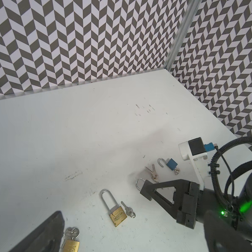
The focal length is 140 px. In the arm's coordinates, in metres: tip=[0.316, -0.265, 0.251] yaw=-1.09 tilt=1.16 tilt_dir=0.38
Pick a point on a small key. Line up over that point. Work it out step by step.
Small key: pixel (128, 211)
Spot straight below the gripper: (102, 246)
Error right in the image ≈ 0.051 m
Error up in the image ≈ 0.060 m
Image right, in the arm's axes = (cos(yaw), sin(yaw)) = (cos(-1.09), sin(-1.09)) = (0.462, -0.887)
Image up, in the arm's axes = (-sin(yaw), cos(yaw)) = (0.887, 0.462)
Move = error right · image right + error up · image up = 0.051 · (0.462, -0.887) + 0.060 · (0.887, 0.462) = (0.077, -0.018) m
New position = tip + move = (0.316, -0.265) + (0.077, -0.018) = (0.393, -0.283) m
Length of the move = √(0.077² + (-0.018)²) = 0.079 m
Lined up before the move (within 0.02 m)? 0.079 ≥ 0.02, so no
